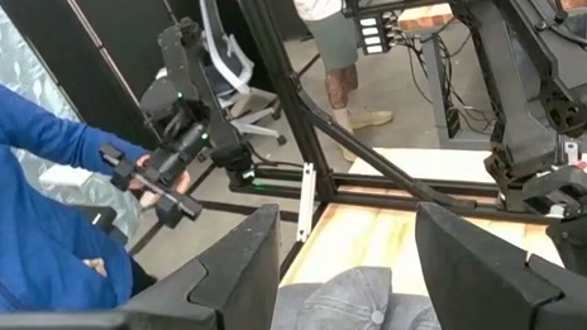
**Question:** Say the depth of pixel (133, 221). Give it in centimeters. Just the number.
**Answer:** 258.6

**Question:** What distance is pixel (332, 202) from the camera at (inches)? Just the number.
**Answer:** 34.4

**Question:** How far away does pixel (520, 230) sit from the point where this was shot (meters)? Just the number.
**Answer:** 0.654

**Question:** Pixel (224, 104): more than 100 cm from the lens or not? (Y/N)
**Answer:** Y

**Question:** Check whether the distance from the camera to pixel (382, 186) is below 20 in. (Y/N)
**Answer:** N

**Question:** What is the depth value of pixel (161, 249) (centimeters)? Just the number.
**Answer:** 239.0

